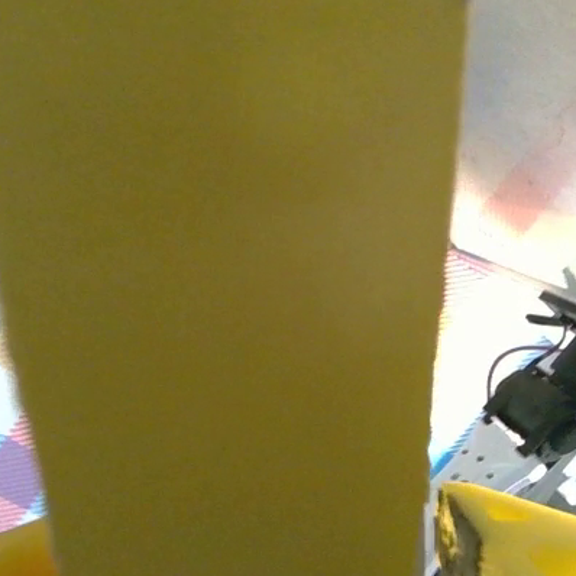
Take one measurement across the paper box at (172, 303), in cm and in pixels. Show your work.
Physical span: about 4.2 cm
Endpoints: (0, 303), (440, 303)
Apparent span = 440 - 0 = 440 px
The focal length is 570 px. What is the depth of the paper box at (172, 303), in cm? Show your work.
Distance from the camera = focal length * physical span / apparent span = 570 * 4.2 / 440 = 5.4 cm
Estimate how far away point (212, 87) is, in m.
0.047
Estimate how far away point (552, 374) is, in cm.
55.8
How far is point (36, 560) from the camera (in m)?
0.070
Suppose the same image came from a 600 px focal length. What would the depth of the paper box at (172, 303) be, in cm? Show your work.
Distance from the camera = focal length * physical span / apparent span = 600 * 4.2 / 440 = 5.7 cm
